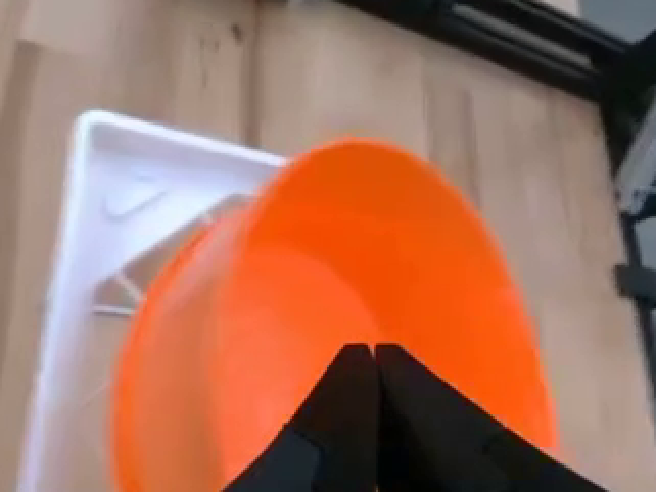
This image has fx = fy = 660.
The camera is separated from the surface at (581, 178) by 56.5 cm.
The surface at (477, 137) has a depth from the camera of 52.2 cm.
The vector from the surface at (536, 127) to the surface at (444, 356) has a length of 43.7 cm.
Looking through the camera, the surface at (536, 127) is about 56.4 cm away.
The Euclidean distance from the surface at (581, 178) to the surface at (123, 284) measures 46.4 cm.
